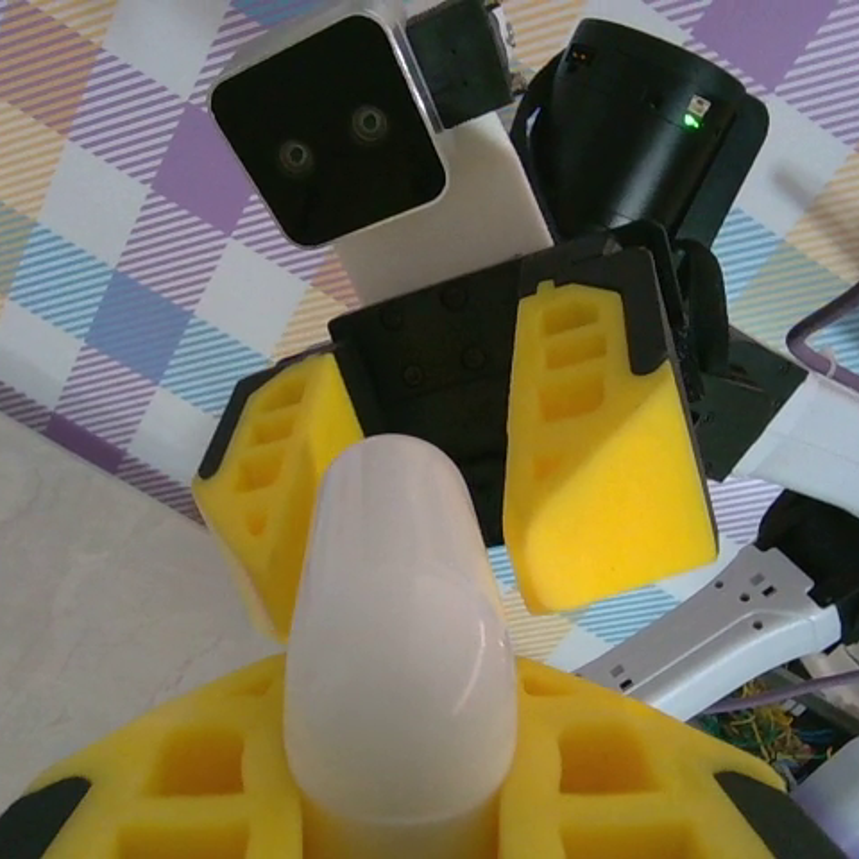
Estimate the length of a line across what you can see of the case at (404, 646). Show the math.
Physical span ≈ 2.0 cm
Edge pixels: (287, 646), (510, 646)
Span in the image = 510 - 287 = 223 px
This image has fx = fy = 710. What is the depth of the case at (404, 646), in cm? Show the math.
Depth = focal length × physical span / span in the image = 710 × 2.0 / 223 = 6.4 cm
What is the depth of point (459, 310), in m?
0.17
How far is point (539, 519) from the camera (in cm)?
9.3
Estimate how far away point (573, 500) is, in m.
0.10
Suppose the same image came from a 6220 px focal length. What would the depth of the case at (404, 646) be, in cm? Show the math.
Depth = focal length × physical span / span in the image = 6220 × 2.0 / 223 = 55.8 cm
